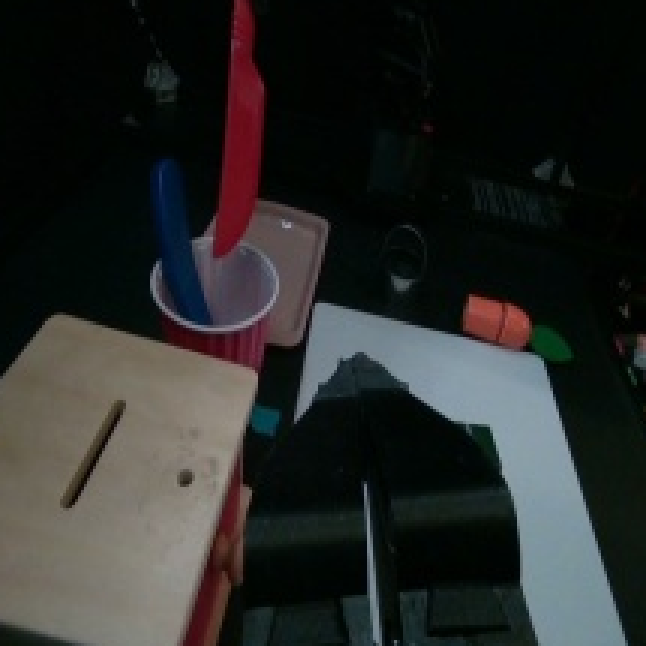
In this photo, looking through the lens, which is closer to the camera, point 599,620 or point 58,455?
point 58,455

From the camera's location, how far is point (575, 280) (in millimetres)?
684

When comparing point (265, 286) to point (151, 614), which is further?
point (265, 286)

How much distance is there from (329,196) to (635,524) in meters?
0.519

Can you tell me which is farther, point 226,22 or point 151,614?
point 226,22

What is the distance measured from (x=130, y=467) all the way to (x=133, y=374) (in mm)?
55

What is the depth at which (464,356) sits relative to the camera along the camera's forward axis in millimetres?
543

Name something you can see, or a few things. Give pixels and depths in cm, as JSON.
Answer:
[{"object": "blue knife", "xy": [175, 220], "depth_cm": 37.4}]

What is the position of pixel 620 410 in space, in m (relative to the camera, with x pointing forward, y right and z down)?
(0.525, 0.349, 0.077)

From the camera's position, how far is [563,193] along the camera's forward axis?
860 millimetres

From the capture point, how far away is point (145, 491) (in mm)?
252

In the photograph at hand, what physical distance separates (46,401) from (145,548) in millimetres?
100

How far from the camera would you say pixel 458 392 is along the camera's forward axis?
0.504 metres

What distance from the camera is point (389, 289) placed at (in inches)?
23.56

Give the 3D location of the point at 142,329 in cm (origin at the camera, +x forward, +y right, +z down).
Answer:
(50.9, -19.4, 0.5)

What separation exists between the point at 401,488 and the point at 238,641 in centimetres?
3.4

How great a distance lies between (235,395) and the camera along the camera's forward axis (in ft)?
0.979

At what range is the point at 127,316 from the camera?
1.703ft
